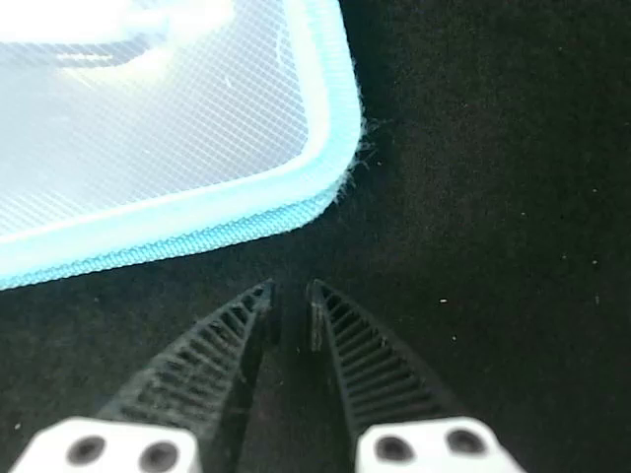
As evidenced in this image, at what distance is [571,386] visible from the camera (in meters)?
0.153

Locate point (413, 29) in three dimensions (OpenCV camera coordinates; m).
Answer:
(0.037, -0.072, 0.159)

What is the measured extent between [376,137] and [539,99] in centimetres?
5.9

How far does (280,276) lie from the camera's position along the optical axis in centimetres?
15.5

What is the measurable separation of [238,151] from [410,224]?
0.212ft

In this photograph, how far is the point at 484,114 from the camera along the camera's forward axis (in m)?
0.158

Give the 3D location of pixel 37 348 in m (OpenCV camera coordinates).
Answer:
(-0.093, 0.040, 0.154)

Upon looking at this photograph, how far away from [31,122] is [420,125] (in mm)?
134

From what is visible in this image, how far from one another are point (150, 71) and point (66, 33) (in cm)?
3.1

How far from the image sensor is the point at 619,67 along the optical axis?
159mm

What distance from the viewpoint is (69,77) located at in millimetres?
154

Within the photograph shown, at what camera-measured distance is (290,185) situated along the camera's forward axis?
129mm

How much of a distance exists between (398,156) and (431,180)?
0.014m

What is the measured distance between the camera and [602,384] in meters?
0.153

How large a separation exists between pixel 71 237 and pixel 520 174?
0.145 metres

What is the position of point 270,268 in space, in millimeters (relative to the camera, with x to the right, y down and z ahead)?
(-14, 13, 155)

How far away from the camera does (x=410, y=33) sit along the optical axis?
0.159 meters

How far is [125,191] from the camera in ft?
0.500
